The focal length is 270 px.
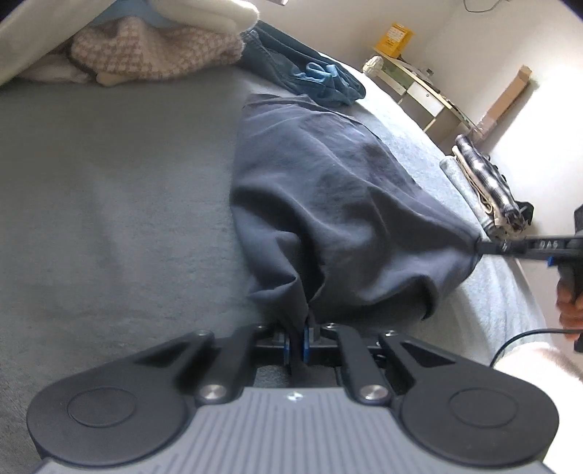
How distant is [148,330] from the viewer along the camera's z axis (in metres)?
0.124

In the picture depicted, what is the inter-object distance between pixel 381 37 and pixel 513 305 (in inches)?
82.64

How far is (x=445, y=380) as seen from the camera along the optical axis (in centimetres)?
6.7

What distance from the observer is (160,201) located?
17.0 cm

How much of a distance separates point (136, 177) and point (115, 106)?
107 mm

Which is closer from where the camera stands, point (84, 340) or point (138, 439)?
point (138, 439)

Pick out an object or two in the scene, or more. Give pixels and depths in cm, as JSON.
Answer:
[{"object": "yellow box", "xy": [395, 38], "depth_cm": 139.6}, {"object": "beige houndstooth knit", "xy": [157, 50], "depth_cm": 22.2}, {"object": "crumpled blue garment", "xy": [313, 80], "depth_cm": 39.8}, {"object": "dark navy garment", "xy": [328, 204], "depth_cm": 15.7}, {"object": "black-and-white checked cloth", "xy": [484, 171], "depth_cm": 53.0}, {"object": "grey bed cover", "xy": [109, 204], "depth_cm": 14.8}]

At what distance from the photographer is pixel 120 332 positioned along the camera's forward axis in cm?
11.5

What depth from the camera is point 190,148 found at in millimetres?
211

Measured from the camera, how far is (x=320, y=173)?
16.4 cm

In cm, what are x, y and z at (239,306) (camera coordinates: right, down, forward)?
(-3.1, 3.0, 15.9)

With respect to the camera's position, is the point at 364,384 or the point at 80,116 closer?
the point at 364,384

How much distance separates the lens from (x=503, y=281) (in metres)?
0.448

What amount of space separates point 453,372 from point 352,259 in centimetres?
8.9

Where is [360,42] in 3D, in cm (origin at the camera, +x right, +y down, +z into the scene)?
(50.3, -157.4, 155.2)

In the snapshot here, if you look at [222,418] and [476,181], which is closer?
[222,418]

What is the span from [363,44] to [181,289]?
2.221m

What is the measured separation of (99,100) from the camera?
0.619 feet
